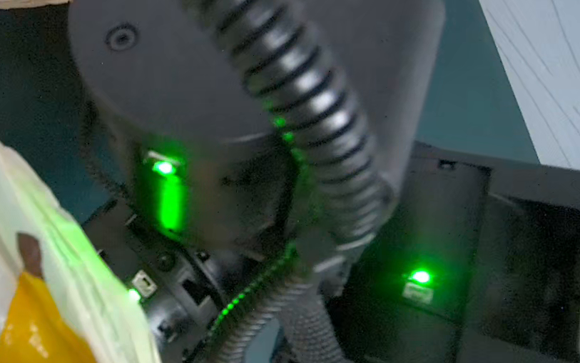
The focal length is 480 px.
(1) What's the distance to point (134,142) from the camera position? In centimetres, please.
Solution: 8.3 cm
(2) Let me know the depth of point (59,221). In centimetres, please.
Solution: 8.8 cm
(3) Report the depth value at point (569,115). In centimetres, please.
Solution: 63.5 cm
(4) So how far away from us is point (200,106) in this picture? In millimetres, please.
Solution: 82 mm
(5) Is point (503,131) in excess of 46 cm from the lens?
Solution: yes
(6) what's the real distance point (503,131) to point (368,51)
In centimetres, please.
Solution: 54.7 cm
